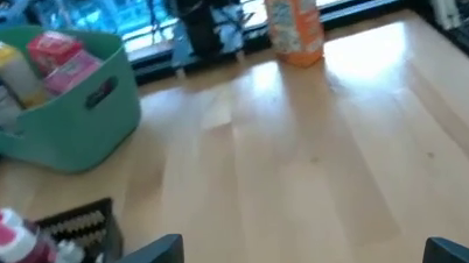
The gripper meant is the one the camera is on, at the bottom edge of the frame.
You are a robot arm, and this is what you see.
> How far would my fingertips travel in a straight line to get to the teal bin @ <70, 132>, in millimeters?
442 mm
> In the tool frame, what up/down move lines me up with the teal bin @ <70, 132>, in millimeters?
40 mm down
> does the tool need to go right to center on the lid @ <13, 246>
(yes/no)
no
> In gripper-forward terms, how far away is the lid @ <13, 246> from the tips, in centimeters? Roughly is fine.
16 cm
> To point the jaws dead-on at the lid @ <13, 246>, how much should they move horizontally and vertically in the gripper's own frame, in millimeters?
211 mm left, 90 mm down
